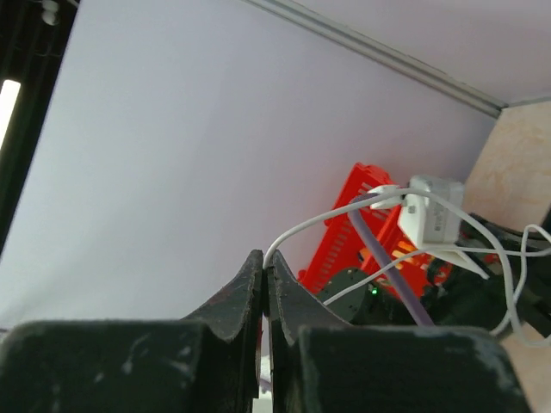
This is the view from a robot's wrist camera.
distance camera the point at (351, 391)
Tell me briefly.
=> Close to 3.0 cm.
which of the point at (394, 126) and the point at (502, 36) does the camera see from farther away
Tell me briefly.
=> The point at (394, 126), by depth.
Estimate the camera's range to the point at (167, 167). Tell me briefly.
=> It's roughly 77.6 cm from the lens.
I'm trying to figure out if the point at (320, 362) or the point at (113, 298) is closer to the camera. Which? Tell me briefly.
=> It's the point at (320, 362).
I want to know how far the point at (381, 220) is from the camera. Tell me briefly.
=> 75.3 cm, roughly.
If I drew a straight line from the point at (320, 362) to the point at (502, 36), how long would it be? Tell me briefly.
=> That's roughly 66.1 cm.
How far from the point at (167, 167) is the point at (113, 298)? Tell me briefly.
=> Straight line: 35.8 cm.
